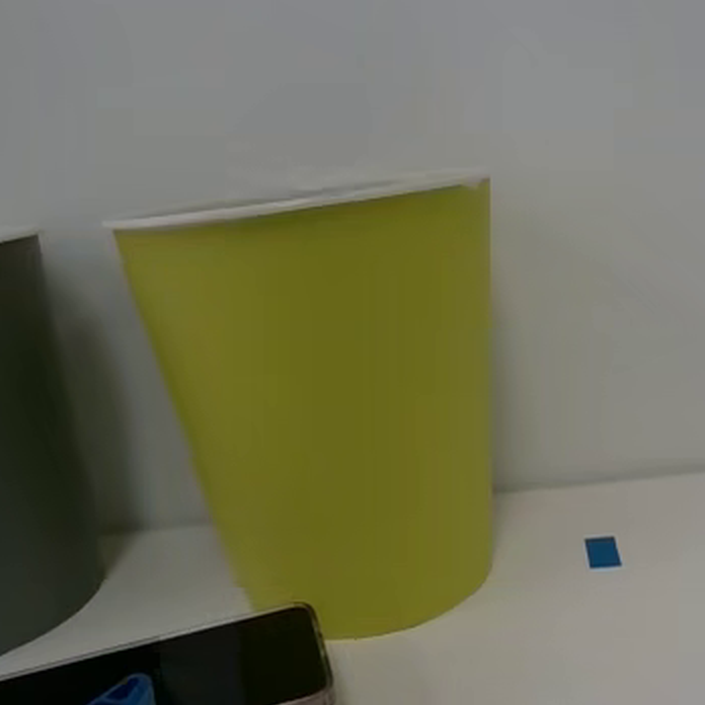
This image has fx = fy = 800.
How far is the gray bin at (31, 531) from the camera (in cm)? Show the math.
Physical size ≈ 23.5 cm
Opposite edges: (34, 236), (34, 637)
Size in pixels = 637 - 236 = 401 px
Depth = focal length · physical size / size in pixels = 800 · 23.5 / 401 = 46.9 cm
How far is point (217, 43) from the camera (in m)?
0.483
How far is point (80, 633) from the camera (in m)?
0.474
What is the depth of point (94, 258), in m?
0.533
